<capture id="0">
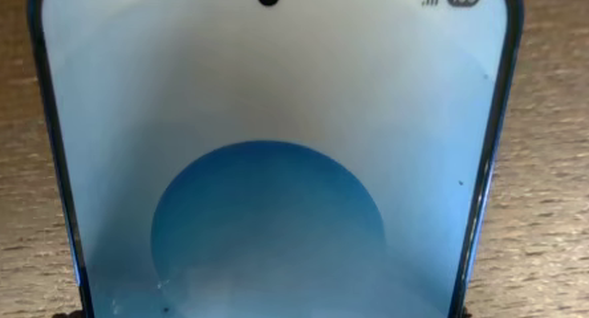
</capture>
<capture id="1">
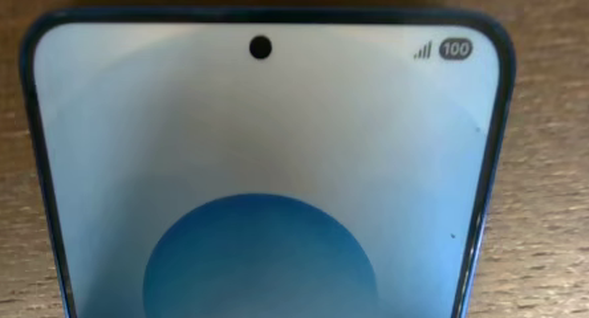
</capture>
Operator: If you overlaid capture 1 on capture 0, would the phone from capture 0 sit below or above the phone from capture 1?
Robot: above
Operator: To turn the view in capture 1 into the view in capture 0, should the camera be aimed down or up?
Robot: down
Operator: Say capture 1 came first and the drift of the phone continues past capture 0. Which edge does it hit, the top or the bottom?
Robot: the top
